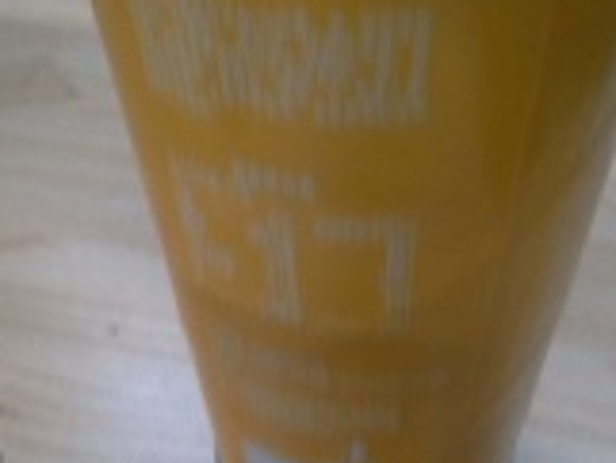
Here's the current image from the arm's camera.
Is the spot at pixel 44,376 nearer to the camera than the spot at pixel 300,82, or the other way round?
The spot at pixel 300,82
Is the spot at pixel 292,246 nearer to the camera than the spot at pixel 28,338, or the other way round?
The spot at pixel 292,246
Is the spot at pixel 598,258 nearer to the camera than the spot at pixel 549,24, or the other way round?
The spot at pixel 549,24
